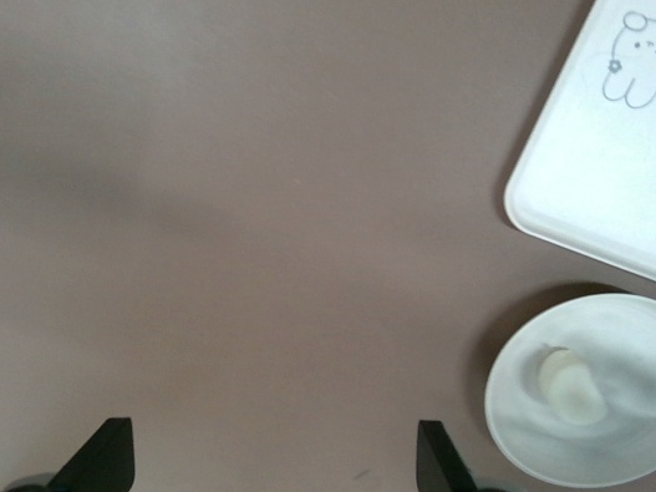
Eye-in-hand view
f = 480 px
<question>Please estimate how far the surface at (507, 234) lies from the surface at (67, 351).
[a] 64.9 cm
[b] 44.8 cm</question>
<answer>[b]</answer>
<question>The surface at (645, 26) and the surface at (590, 348): which is further from the camera?
[a] the surface at (590, 348)
[b] the surface at (645, 26)</question>
<answer>[a]</answer>
<question>Quick one: depth of the surface at (67, 351)?
[a] 48.3 cm
[b] 11.8 cm
[c] 23.9 cm
[d] 97.5 cm</question>
<answer>[a]</answer>
<question>Find the depth of the surface at (507, 234).
[a] 20.5 cm
[b] 92.4 cm
[c] 43.5 cm</question>
<answer>[c]</answer>
<question>Please tell me the depth of the surface at (158, 486) as seen from the camera.
[a] 241.3 cm
[b] 24.1 cm
[c] 112.0 cm
[d] 52.0 cm</question>
<answer>[d]</answer>
<question>Depth of the surface at (634, 265) from the viewer?
[a] 73.9 cm
[b] 215.7 cm
[c] 43.3 cm
[d] 126.3 cm</question>
<answer>[c]</answer>
<question>How far is the surface at (145, 242) from where the picture was taken?
[a] 45.0 cm
[b] 75.9 cm
[c] 26.7 cm</question>
<answer>[a]</answer>
